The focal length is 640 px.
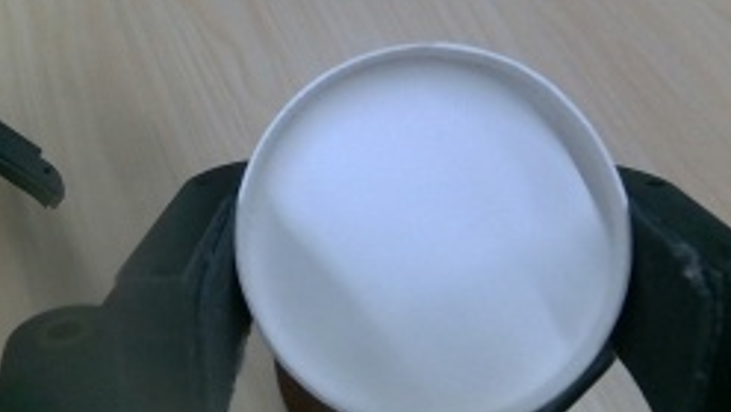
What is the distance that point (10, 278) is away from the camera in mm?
290

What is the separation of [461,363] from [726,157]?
0.893ft

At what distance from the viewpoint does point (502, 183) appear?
0.09m

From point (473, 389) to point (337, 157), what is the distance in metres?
0.03

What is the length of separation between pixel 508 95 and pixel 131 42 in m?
0.30

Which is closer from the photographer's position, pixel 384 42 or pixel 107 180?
pixel 107 180

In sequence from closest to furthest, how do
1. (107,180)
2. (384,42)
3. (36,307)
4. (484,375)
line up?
(484,375)
(36,307)
(107,180)
(384,42)

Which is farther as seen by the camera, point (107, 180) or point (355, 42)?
point (355, 42)

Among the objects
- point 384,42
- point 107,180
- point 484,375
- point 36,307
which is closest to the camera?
point 484,375

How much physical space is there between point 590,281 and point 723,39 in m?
0.30

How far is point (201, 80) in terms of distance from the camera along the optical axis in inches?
12.78

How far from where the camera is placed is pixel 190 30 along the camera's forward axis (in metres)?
0.34

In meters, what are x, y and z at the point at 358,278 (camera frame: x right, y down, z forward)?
(-0.001, 0.009, 0.083)

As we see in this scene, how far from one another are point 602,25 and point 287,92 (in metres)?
0.17

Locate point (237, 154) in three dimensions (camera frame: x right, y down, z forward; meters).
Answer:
(-0.062, -0.025, 0.308)

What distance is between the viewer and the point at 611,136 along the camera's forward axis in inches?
11.97

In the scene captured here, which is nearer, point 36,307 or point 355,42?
point 36,307

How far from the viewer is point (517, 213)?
0.09 metres

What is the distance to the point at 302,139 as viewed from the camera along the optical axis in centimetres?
8.6

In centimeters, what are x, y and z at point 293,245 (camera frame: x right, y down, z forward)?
(-0.9, 0.5, 8.4)

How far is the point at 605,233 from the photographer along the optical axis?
8.5cm

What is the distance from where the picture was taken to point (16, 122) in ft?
1.05

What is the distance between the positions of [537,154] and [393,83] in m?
0.02
